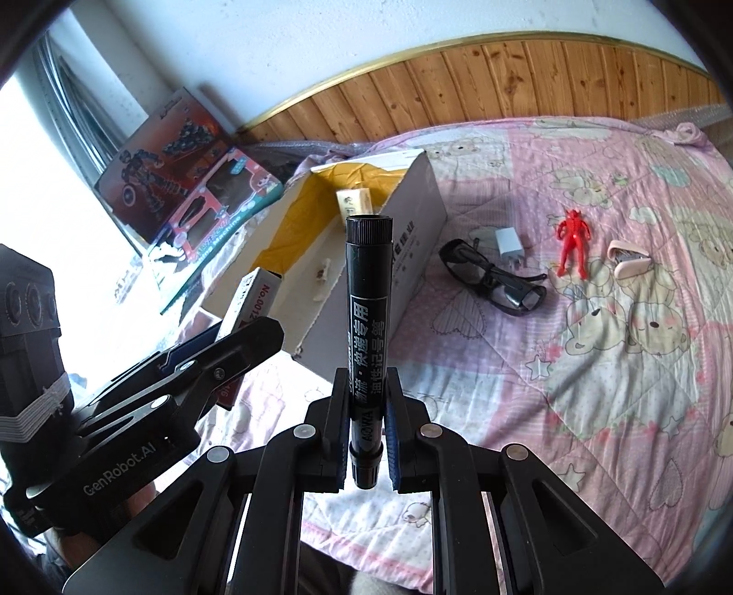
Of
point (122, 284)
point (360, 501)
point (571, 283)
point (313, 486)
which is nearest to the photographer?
point (313, 486)

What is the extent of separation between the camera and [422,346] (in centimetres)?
30.7

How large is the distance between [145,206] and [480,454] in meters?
1.02

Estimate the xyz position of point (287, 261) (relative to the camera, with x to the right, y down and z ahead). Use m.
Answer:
(-0.126, -0.071, 0.461)

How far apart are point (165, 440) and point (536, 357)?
0.960 feet

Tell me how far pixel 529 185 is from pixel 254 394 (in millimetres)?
535

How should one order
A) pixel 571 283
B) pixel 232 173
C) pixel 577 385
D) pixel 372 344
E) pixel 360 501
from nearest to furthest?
1. pixel 372 344
2. pixel 577 385
3. pixel 360 501
4. pixel 571 283
5. pixel 232 173

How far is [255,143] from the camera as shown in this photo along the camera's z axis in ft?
2.59

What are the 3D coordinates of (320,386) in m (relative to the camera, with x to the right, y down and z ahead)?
(-0.053, 0.103, 0.336)

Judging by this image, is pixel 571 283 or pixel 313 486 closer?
pixel 313 486

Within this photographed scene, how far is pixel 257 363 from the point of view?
11.6cm

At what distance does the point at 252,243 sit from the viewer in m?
0.40

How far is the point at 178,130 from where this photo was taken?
0.63 m

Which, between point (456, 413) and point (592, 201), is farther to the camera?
point (592, 201)

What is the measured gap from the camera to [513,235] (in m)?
0.31

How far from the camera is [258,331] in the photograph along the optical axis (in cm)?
11.8

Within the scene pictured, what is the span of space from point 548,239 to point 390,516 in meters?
0.37

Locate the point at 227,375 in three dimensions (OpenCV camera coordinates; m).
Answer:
(-0.053, 0.028, 0.100)

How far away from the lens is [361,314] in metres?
0.09

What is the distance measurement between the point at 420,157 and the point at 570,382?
0.31m

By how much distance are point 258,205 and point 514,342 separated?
25.22 inches

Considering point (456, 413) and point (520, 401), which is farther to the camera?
point (456, 413)

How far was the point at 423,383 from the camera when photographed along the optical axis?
0.28 m
